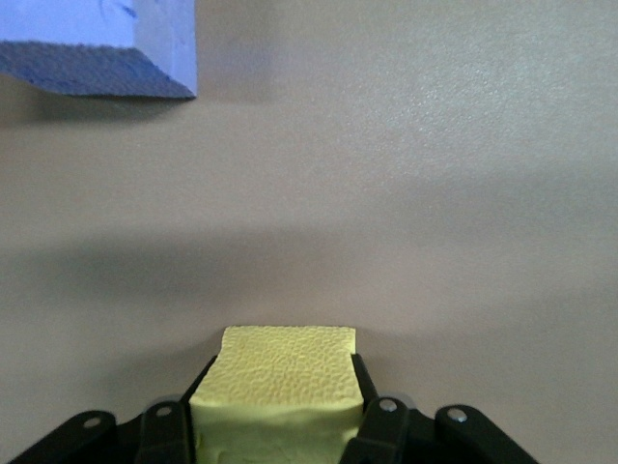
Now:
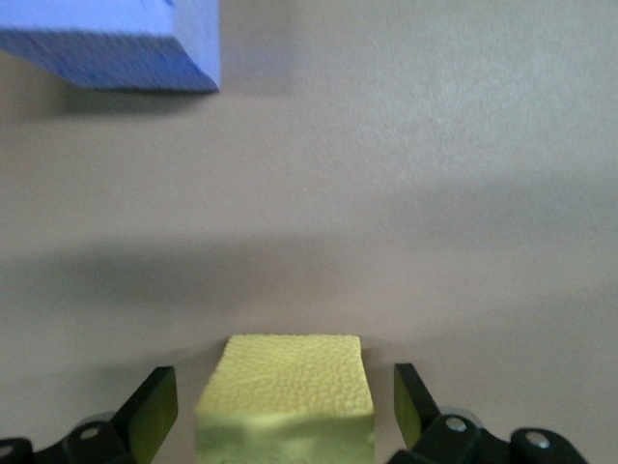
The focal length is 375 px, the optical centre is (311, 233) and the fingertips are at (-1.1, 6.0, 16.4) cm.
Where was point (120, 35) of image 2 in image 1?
[80, 46]
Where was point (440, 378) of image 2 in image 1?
[438, 374]
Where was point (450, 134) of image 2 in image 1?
[432, 142]
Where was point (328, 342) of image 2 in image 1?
[322, 333]
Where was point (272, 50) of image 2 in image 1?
[250, 56]
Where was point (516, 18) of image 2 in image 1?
[498, 24]
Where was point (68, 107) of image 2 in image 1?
[42, 114]
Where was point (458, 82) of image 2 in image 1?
[439, 89]
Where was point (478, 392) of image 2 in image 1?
[475, 389]
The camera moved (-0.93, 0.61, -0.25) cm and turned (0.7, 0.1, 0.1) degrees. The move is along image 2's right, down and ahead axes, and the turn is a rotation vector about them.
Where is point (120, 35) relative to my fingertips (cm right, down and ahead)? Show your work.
In image 1: (80, 46)
Lens distortion: small
With the camera's turn undone = (80, 46) rotated by (-0.7, -0.1, -0.1) degrees = (80, 52)
Parallax in x = 80 − 120 = -40 px
Pixels from centre = 80 − 311 = -231 px
Depth = (focal length × move right − pixels from centre × move ahead) ÷ parallax = (375 × (-0.93) − (-231) × (-0.25)) ÷ (-40) = (-348.75 − 57.75) ÷ (-40) = -406.5 ÷ (-40) = 10.2 cm
Right of the camera ≈ -5.3 cm
Down from the camera ≈ -5.5 cm
From the fingertips = (right, down, depth) − fingertips = (-5.3, -5.5, 10.2) − (-1.1, 6.0, 16.4) = (-4.2, -11.5, -6.2) cm
Would closing now pinch that exact spot? no
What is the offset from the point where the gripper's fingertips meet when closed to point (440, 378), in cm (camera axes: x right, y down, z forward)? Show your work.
In image 1: (438, 374)
Lens distortion: small
With the camera's turn undone = (438, 374) rotated by (-0.7, -0.1, -0.1) degrees = (438, 379)
Parallax in x = 438 − 440 = -2 px, too small to triangulate
Depth ≈ 17.3 cm
Right of the camera = (x − centre x) × depth ÷ focal length = (440 − 311) × 17.3 ÷ 375 = 6.0 cm
Down from the camera = (y − centre y) × depth ÷ focal length = (378 − 233) × 17.3 ÷ 375 = 6.7 cm
From the fingertips = (right, down, depth) − fingertips = (6.0, 6.7, 17.3) − (-1.1, 6.0, 16.4) = (7.1, 0.7, 0.9) cm
Would closing now pinch that exact spot? no
